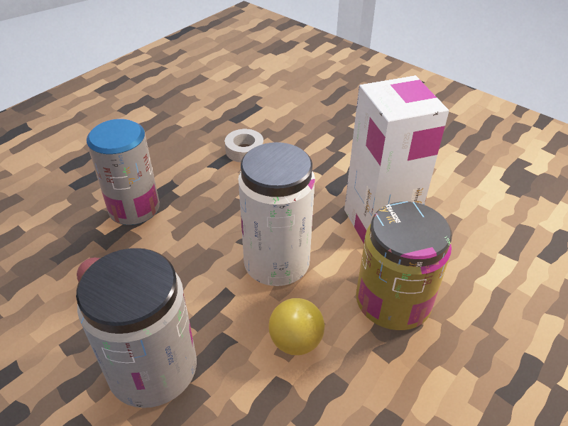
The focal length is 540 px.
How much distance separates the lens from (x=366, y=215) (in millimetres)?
639

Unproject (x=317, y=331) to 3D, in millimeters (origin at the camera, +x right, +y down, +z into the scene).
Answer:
(33, 116, 529)

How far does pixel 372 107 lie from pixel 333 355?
10.21 inches

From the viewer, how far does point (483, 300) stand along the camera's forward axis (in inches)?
23.96

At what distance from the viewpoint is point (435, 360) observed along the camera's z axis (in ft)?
1.818

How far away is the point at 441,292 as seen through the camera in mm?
617

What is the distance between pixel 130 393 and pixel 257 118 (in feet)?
1.620

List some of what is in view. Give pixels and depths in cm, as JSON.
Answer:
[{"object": "box", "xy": [392, 147], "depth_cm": 55.9}, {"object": "ball", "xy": [296, 326], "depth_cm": 52.1}, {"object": "jar", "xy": [276, 212], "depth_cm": 53.2}]

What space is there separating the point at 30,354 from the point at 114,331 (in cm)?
18.7

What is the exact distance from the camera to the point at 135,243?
2.185ft

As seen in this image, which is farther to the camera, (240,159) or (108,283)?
(240,159)

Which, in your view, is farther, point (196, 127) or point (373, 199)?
point (196, 127)

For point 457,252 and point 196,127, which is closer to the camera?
point 457,252

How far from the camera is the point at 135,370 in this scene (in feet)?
1.514

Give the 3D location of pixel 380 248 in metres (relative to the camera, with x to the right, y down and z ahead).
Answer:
(0.092, 0.034, 0.512)

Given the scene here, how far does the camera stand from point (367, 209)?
2.075 ft

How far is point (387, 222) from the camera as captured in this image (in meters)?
0.529

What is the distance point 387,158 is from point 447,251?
115mm
